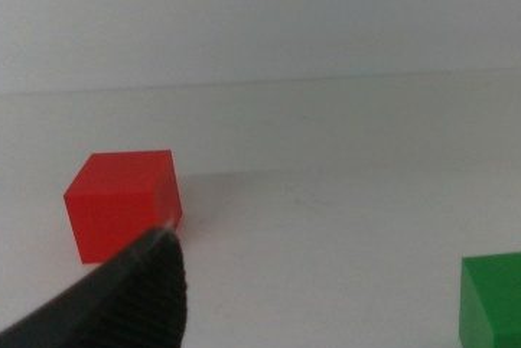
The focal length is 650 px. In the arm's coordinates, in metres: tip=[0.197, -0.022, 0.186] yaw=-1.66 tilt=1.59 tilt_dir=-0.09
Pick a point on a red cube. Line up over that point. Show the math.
Red cube: at (123, 191)
Going straight down, the gripper lands: below the picture
Error right in the picture ≈ -0.145 m
Error up in the picture ≈ 0.241 m
Picture right, in the arm's axes = (cos(yaw), sin(yaw)) = (cos(-1.66), sin(-1.66)) = (-0.089, -0.996)
Picture up, in the arm's axes = (-sin(yaw), cos(yaw)) = (0.996, -0.089)
Move = error right · picture right + error up · picture up = -0.145 · (-0.089, -0.996) + 0.241 · (0.996, -0.089) = (0.253, 0.123) m
Target = tip + move = (0.197, -0.022) + (0.253, 0.123) = (0.450, 0.101) m
Distance to move = √(0.253² + 0.123²) = 0.281 m
Already lined up (within 0.02 m)? 0.281 ≥ 0.02, so no
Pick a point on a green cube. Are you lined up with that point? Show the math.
Green cube: at (517, 285)
Going straight down, the gripper lands: below the picture
Error right in the picture ≈ 0.061 m
Error up in the picture ≈ 0.146 m
Picture right, in the arm's axes = (cos(yaw), sin(yaw)) = (cos(-1.66), sin(-1.66)) = (-0.089, -0.996)
Picture up, in the arm's axes = (-sin(yaw), cos(yaw)) = (0.996, -0.089)
Move = error right · picture right + error up · picture up = 0.061 · (-0.089, -0.996) + 0.146 · (0.996, -0.089) = (0.140, -0.074) m
Target = tip + move = (0.197, -0.022) + (0.140, -0.074) = (0.337, -0.096) m
Distance to move = √(0.140² + (-0.074)²) = 0.158 m
Lined up (within 0.02 m)? 0.158 ≥ 0.02, so no
